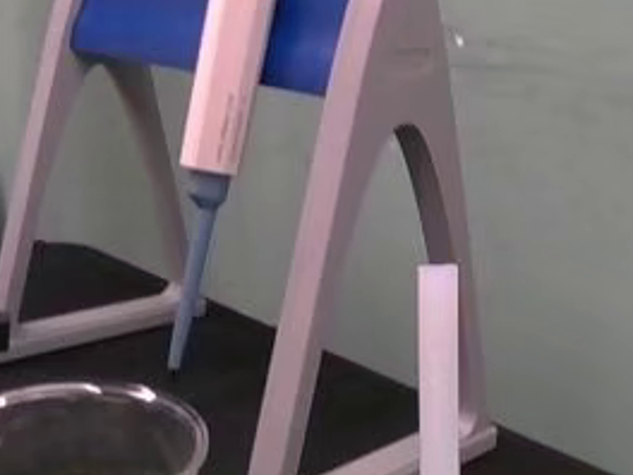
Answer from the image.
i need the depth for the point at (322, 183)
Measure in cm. Roughly 41.5 centimetres.
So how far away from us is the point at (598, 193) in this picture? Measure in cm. Roughly 77.1 centimetres.
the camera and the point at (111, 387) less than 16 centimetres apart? Nope.
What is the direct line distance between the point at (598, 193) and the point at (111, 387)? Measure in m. Roughly 0.539 metres.
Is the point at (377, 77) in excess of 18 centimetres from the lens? Yep.
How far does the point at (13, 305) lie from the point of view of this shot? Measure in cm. Roughly 62.7 centimetres.
